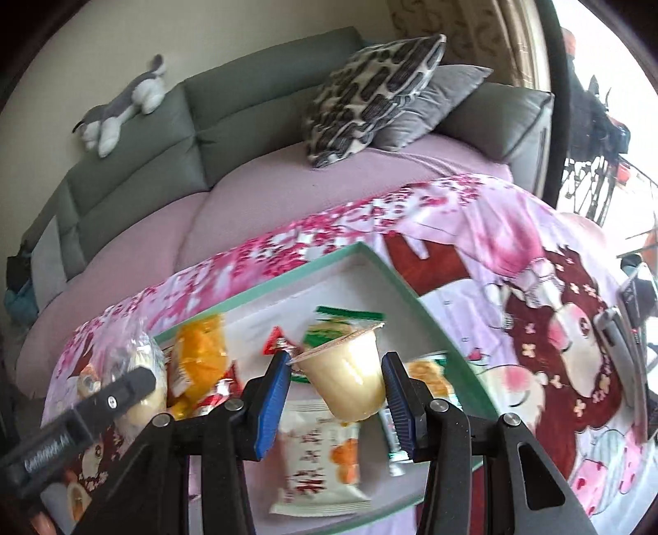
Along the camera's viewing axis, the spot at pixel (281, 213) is 41.6 cm out.
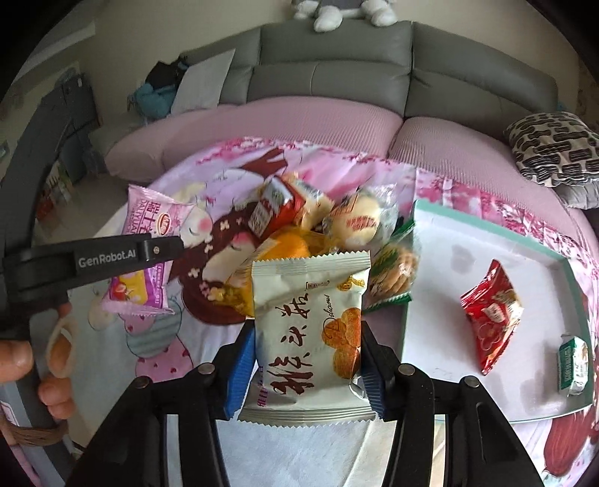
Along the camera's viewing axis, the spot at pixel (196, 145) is 60.5 cm out.
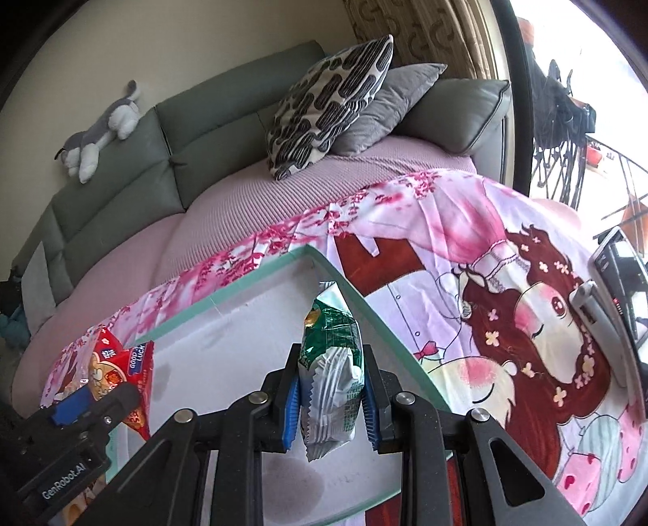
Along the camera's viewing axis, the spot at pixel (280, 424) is 6.9 cm out.
